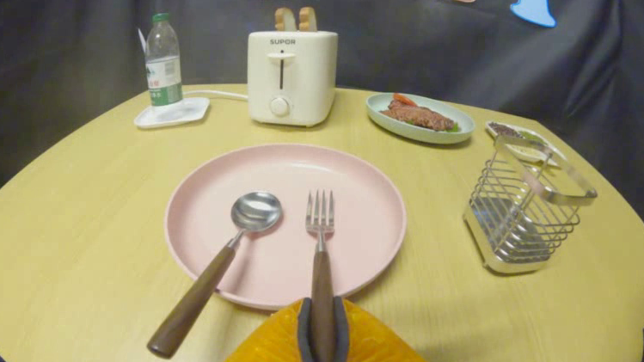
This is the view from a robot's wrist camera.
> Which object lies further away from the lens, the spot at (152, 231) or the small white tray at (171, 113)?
small white tray at (171, 113)
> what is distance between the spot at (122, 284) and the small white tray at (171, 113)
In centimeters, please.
37.5
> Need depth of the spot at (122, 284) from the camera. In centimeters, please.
17.7
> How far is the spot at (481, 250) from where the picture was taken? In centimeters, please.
22.5
